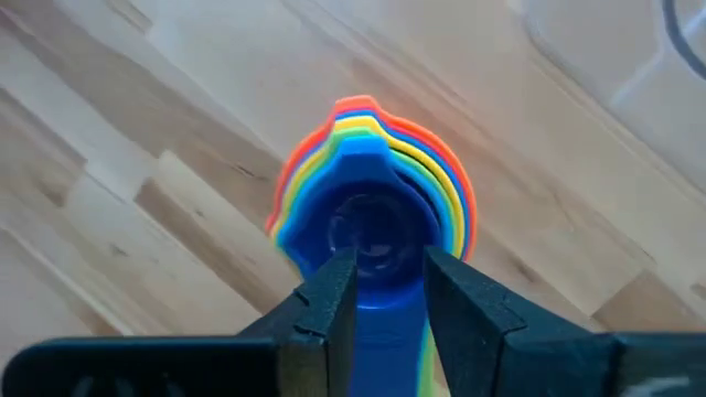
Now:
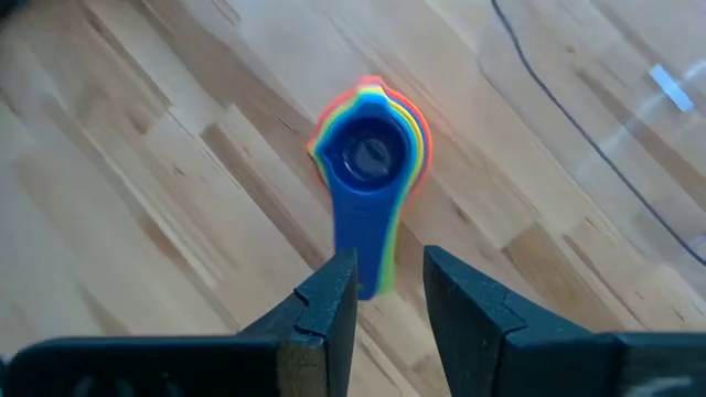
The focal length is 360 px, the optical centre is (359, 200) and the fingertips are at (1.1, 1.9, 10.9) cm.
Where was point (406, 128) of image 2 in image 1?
[427, 186]
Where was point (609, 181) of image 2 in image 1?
out of view
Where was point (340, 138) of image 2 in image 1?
[315, 216]
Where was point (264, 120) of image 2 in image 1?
[215, 168]
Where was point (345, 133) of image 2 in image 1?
[323, 207]
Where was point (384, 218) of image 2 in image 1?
[414, 344]
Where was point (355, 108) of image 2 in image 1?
[334, 165]
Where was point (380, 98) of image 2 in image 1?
[373, 143]
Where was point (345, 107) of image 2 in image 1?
[316, 163]
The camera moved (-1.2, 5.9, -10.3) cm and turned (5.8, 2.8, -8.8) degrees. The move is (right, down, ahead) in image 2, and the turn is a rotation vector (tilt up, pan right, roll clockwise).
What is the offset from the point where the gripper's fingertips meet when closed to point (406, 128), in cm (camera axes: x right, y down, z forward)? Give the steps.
Match in image 1: (427, 186)
Lens distortion: small
With the camera's turn undone = (427, 186) rotated by (-5.8, -2.8, 8.8) degrees = (408, 231)
Parallax in y = 231 − 128 = 103 px
Pixels from centre = 231 − 200 = 31 px
Depth = (focal length × move down − pixels from centre × move ahead) / parallax = (360 × 5.9 − 31 × (-10.3)) / 103 = (2124 − (-319.3)) / 103 = 2443.3 / 103 = 23.7 cm
Right of the camera = (x − centre x) × depth / focal length = (406 − 359) × 23.7 / 360 = 3.1 cm
Down from the camera = (y − centre y) × depth / focal length = (128 − 200) × 23.7 / 360 = -4.7 cm
From the fingertips = (right, down, depth) − fingertips = (3.1, -4.7, 23.7) − (1.1, 1.9, 10.9) = (2.0, -6.6, 12.8) cm
Between the fingers? no
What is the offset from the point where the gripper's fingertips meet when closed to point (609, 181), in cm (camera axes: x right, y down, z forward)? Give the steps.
Match in image 1: out of view, so can't triangulate
Estimated depth ≈ 27.9 cm
Right of the camera ≈ 19.6 cm
Down from the camera ≈ -1.5 cm
From the fingertips = (right, down, depth) − fingertips = (19.6, -1.5, 27.9) − (1.1, 1.9, 10.9) = (18.5, -3.4, 17.0) cm
Between the fingers? no
